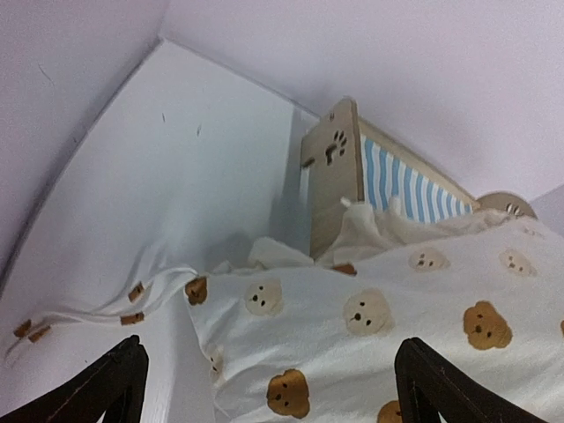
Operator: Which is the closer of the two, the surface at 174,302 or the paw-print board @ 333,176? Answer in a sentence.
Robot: It looks like the surface at 174,302 is nearer.
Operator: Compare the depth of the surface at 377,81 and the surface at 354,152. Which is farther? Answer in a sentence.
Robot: The farther one is the surface at 377,81.
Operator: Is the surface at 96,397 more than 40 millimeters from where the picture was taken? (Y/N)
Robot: Y
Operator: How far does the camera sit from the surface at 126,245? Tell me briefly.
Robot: Roughly 347 millimeters from the viewpoint.
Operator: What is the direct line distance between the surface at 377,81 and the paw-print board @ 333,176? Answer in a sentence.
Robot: I get 288 millimeters.
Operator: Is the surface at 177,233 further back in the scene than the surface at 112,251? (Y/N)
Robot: Y
